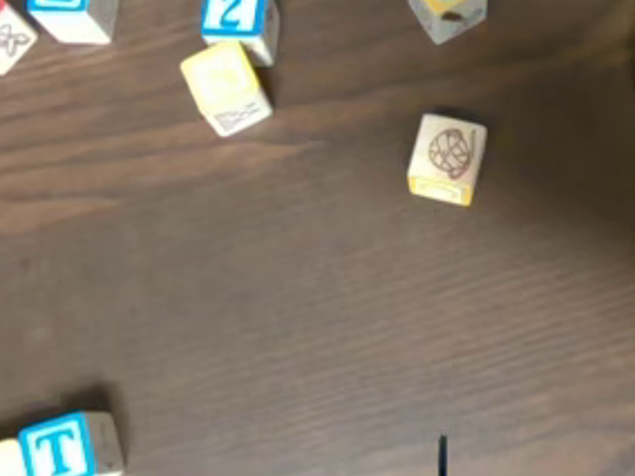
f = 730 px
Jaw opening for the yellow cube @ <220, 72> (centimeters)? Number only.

3.0

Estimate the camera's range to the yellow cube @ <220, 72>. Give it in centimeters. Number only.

34.0

